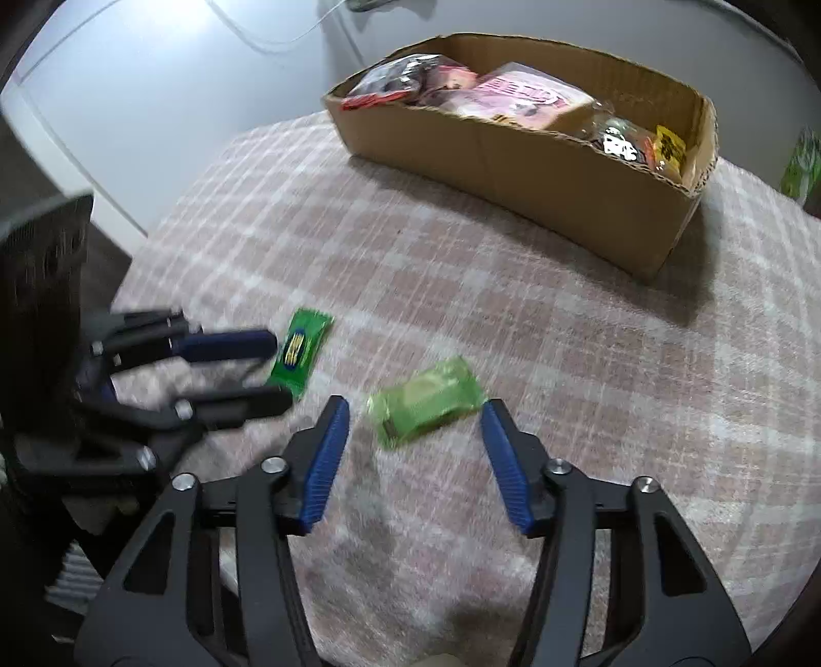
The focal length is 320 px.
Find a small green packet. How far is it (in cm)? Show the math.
Pixel: (446, 392)
Edge pixels: (374, 424), (475, 378)
Apparent size = sqrt((475 - 374)^2 + (424 - 378)^2) = 111 px
True size: about 4.8 cm
Distance = focal length * true size / apparent size = 320 * 4.8 / 111 = 13.8 cm
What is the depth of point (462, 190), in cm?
18.4
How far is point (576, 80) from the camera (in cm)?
18.0
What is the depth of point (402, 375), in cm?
14.1
